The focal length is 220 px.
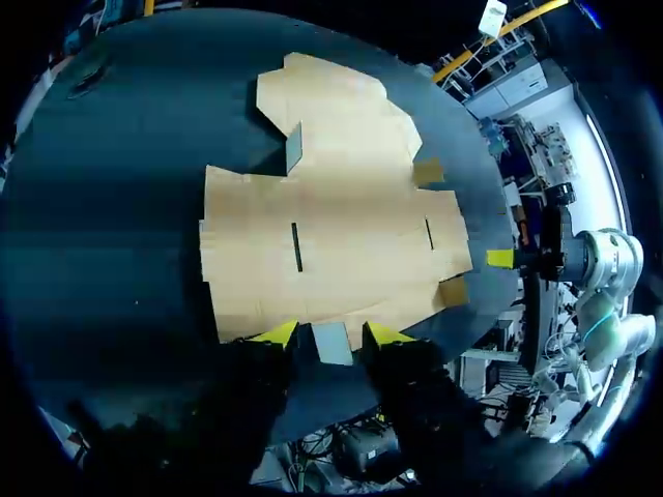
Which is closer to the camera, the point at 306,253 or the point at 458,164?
the point at 306,253

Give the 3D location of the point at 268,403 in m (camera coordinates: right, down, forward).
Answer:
(-0.021, 0.052, 0.055)

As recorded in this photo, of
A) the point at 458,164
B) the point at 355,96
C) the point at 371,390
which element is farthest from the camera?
the point at 458,164

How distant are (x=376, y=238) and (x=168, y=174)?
221 mm

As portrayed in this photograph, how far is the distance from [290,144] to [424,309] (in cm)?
24.4

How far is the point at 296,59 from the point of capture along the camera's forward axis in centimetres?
23.4

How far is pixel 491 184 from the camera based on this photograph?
0.497m

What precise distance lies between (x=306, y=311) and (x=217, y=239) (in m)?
0.096

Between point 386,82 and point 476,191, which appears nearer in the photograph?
point 386,82

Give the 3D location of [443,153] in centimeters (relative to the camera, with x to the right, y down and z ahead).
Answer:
(21.8, -17.7, 36.8)

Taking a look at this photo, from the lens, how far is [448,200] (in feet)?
1.047

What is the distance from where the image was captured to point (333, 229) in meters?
0.213

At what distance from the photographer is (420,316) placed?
0.245 metres

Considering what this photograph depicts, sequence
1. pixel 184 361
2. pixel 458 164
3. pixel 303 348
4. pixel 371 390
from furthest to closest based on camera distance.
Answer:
pixel 458 164, pixel 371 390, pixel 303 348, pixel 184 361

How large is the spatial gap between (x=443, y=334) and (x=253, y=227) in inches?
11.43

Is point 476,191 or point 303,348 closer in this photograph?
point 303,348

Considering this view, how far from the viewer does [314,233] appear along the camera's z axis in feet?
0.666

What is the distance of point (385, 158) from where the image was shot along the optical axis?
27.1cm

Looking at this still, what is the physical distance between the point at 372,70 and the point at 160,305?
1.596 ft

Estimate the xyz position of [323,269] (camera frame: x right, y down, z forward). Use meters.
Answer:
(-0.009, 0.024, 0.200)

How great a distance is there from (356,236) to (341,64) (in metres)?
0.311

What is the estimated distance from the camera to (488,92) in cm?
229.1

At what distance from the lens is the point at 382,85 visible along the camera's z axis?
31.4cm
